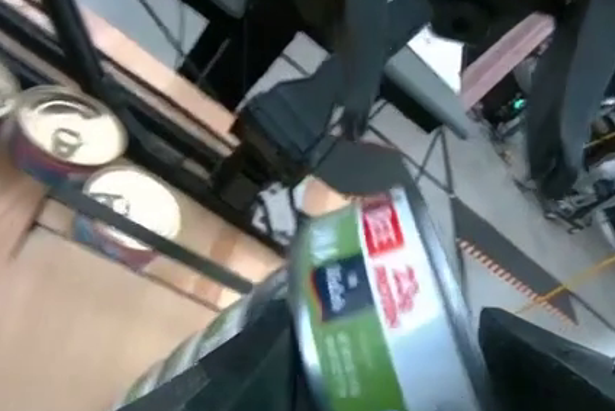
**Question:** For the lid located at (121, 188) to come early in a sideways sweep across the picture, which side should the sweep start on, right or left?
**Answer:** left

**Question:** Would you agree or disagree that, from the camera's view, the lid is not on the gripper's left?
**Answer:** disagree

